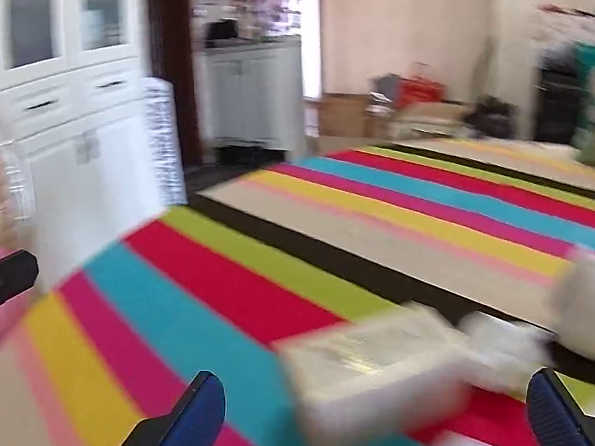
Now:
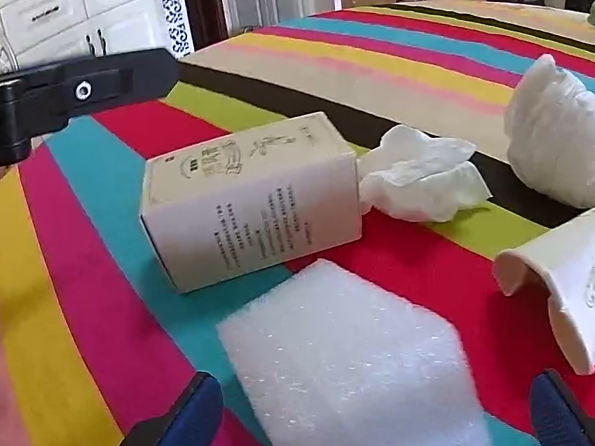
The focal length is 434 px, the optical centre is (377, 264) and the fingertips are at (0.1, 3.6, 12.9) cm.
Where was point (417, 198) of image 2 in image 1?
[508, 377]
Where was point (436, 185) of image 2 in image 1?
[521, 366]
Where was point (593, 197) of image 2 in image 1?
out of view
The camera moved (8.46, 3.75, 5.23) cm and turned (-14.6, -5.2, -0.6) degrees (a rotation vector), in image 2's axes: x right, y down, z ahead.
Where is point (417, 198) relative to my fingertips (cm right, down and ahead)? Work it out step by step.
Match in image 1: (508, 377)
Lens distortion: small
Without the rotation = (508, 377) rotated by (14.6, 5.2, 0.6) degrees = (547, 267)
Disparity in x = 547 − 417 = 130 px
Pixels from centre = 547 − 377 = 170 px
Depth = (focal length × move right − pixels from centre × move ahead) ÷ disparity = (434 × 8.46 − 170 × 5.23) ÷ 130 = (3671.64 − 889.1) ÷ 130 = 2782.54 ÷ 130 = 21.4 cm
Right of the camera = (x − centre x) × depth ÷ focal length = (417 − 377) × 21.4 ÷ 434 = 2.0 cm
Down from the camera = (y − centre y) × depth ÷ focal length = (198 − 264) × 21.4 ÷ 434 = -3.3 cm
Offset = (right, down, depth) − fingertips = (2.0, -3.3, 21.4) − (0.1, 3.6, 12.9) = (1.9, -6.9, 8.5) cm
Would the fingertips close on that exact spot? no
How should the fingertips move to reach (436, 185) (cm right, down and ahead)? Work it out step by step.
Match in image 1: (521, 366)
Lens distortion: small
Without the rotation = (521, 366) rotated by (14.6, 5.2, 0.6) degrees = (561, 257)
Disparity in x = 561 − 436 = 125 px
Pixels from centre = 561 − 377 = 184 px
Depth = (focal length × move right − pixels from centre × move ahead) ÷ disparity = (434 × 8.46 − 184 × 5.23) ÷ 125 = (3671.64 − 962.32) ÷ 125 = 2709.32 ÷ 125 = 21.7 cm
Right of the camera = (x − centre x) × depth ÷ focal length = (436 − 377) × 21.7 ÷ 434 = 2.9 cm
Down from the camera = (y − centre y) × depth ÷ focal length = (185 − 264) × 21.7 ÷ 434 = -3.9 cm
Offset = (right, down, depth) − fingertips = (2.9, -3.9, 21.7) − (0.1, 3.6, 12.9) = (2.8, -7.5, 8.8) cm
Would the fingertips close on that exact spot? no
